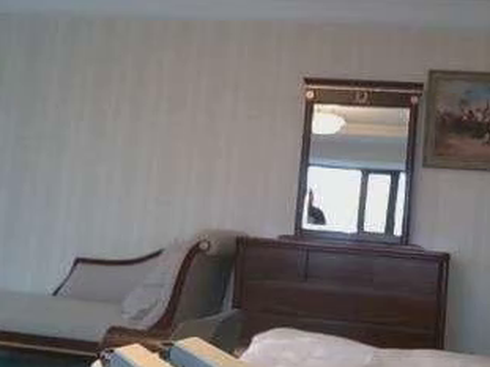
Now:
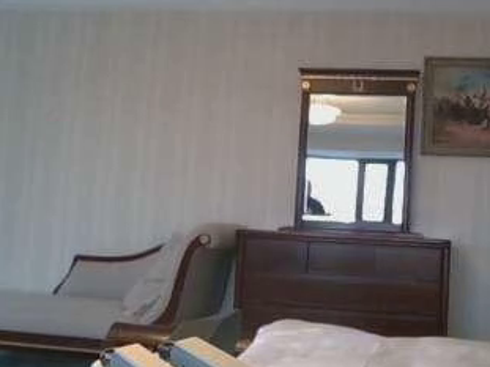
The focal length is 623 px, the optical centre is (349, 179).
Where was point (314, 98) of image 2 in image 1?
[318, 108]
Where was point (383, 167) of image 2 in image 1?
[386, 178]
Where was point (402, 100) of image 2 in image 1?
[405, 111]
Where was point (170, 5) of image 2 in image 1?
[178, 12]
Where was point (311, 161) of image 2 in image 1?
[313, 170]
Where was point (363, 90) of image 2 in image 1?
[366, 101]
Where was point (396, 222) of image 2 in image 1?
[396, 234]
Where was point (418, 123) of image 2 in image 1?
[420, 135]
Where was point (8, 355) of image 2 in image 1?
[6, 355]
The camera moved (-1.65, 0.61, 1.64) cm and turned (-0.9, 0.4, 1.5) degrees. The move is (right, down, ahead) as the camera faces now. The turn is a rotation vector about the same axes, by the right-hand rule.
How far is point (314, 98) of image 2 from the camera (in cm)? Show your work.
Same point in image 1: (318, 108)
Lens distortion: small
Corrected for the turn = (318, 108) rotated by (0.9, -0.4, -1.5) degrees = (312, 99)
Disparity in x = 312 - 314 = -2 px, too small to triangulate
Estimated depth ≈ 383.8 cm
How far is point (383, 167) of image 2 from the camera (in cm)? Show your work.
Same point in image 1: (386, 178)
Lens distortion: small
Corrected for the turn = (386, 178) rotated by (0.9, -0.4, -1.5) degrees = (381, 167)
Disparity in x = 381 - 383 = -2 px, too small to triangulate
Estimated depth ≈ 376.4 cm
